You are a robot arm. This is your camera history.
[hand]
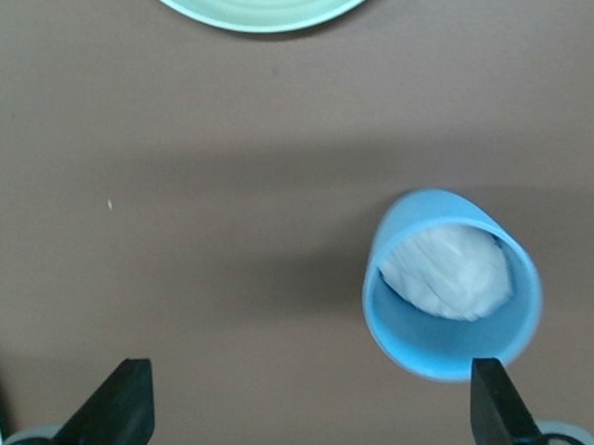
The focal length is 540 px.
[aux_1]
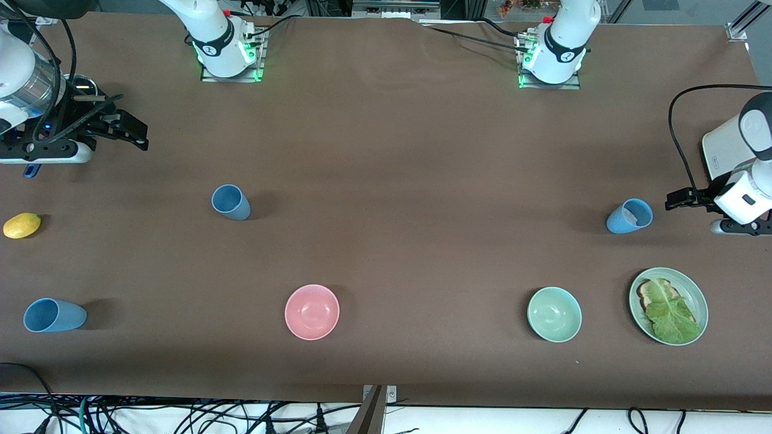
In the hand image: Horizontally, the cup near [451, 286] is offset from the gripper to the right.
